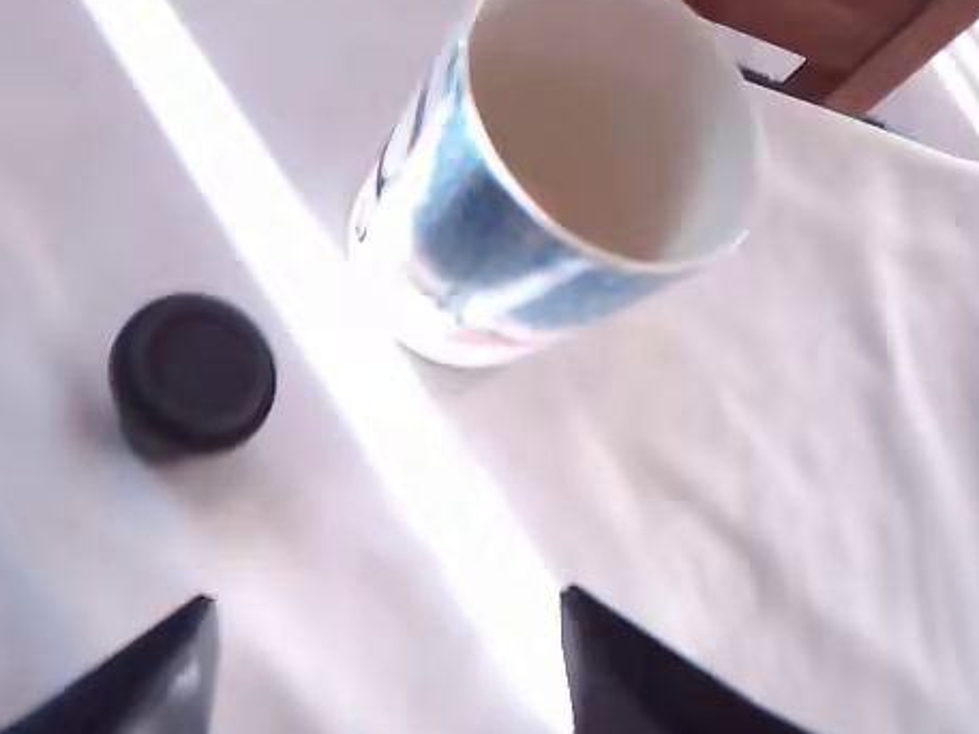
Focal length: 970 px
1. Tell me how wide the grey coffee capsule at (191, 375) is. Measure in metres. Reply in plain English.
Around 0.037 metres, I'd say.
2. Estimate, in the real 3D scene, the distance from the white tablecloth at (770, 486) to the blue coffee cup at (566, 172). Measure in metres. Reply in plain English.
It comes to 0.122 metres.
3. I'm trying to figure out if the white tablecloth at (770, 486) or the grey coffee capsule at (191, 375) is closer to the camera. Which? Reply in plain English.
The grey coffee capsule is closest.
